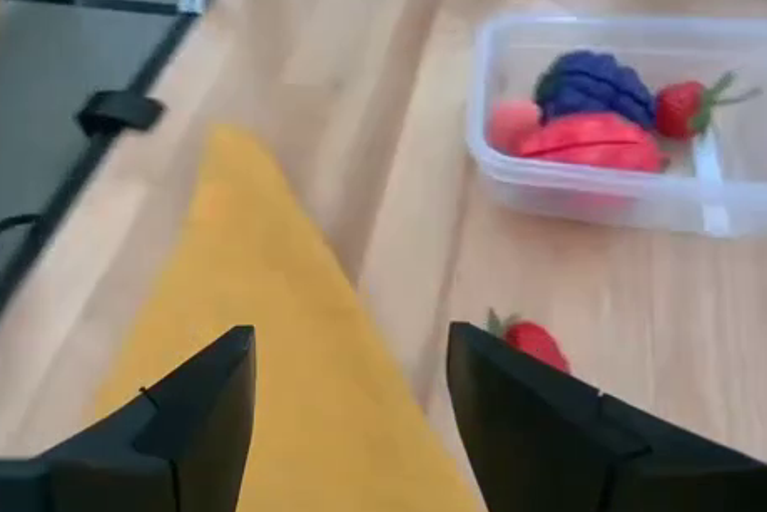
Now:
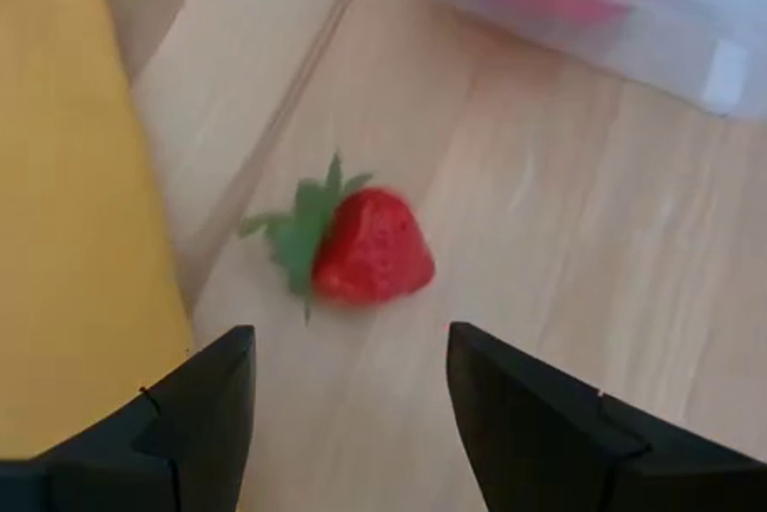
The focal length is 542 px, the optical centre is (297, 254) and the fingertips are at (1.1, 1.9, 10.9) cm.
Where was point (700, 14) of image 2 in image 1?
[676, 196]
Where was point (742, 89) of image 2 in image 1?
[730, 225]
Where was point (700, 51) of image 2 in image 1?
[690, 209]
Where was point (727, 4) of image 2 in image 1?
[697, 187]
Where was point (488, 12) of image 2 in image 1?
[552, 212]
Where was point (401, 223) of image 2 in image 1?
[544, 339]
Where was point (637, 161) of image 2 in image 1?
[678, 278]
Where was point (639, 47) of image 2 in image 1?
[652, 215]
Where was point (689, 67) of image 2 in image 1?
[688, 218]
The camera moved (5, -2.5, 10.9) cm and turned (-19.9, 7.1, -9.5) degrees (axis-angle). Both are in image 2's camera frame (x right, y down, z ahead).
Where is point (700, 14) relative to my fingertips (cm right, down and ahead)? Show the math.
Same point in image 1: (676, 196)
Lens distortion: small
Corrected for the turn = (676, 196) rotated by (19.9, -7.1, 9.5) degrees = (628, 65)
Shift in x = 628 − 700 = -72 px
Pixels from centre = 628 − 297 = 331 px
Depth = (focal length × move right − pixels from centre × move ahead) ÷ shift = (542 × 5 − 331 × 10.9) ÷ (-72) = (2710 − 3607.9) ÷ (-72) = -897.9 ÷ (-72) = 12.5 cm
Right of the camera = (x − centre x) × depth ÷ focal length = (700 − 297) × 12.5 ÷ 542 = 9.3 cm
Down from the camera = (y − centre y) × depth ÷ focal length = (14 − 254) × 12.5 ÷ 542 = -5.5 cm
Offset = (right, down, depth) − fingertips = (9.3, -5.5, 12.5) − (1.1, 1.9, 10.9) = (8.2, -7.4, 1.6) cm
Is that point where the fingertips would close? no
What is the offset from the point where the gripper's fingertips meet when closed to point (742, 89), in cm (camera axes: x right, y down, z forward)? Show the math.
Same point in image 1: (730, 225)
Lens distortion: small
Corrected for the turn = (730, 225) rotated by (19.9, -7.1, 9.5) degrees = (664, 104)
Shift in x = 664 − 742 = -78 px
Pixels from centre = 664 − 297 = 367 px
Depth = (focal length × move right − pixels from centre × move ahead) ÷ shift = (542 × 5 − 367 × 10.9) ÷ (-78) = (2710 − 4000.3) ÷ (-78) = -1290.3 ÷ (-78) = 16.5 cm
Right of the camera ≈ 13.8 cm
Down from the camera ≈ -5.1 cm
Offset = (right, down, depth) − fingertips = (13.8, -5.1, 16.5) − (1.1, 1.9, 10.9) = (12.7, -7.0, 5.6) cm
Is that point where the fingertips would close? no
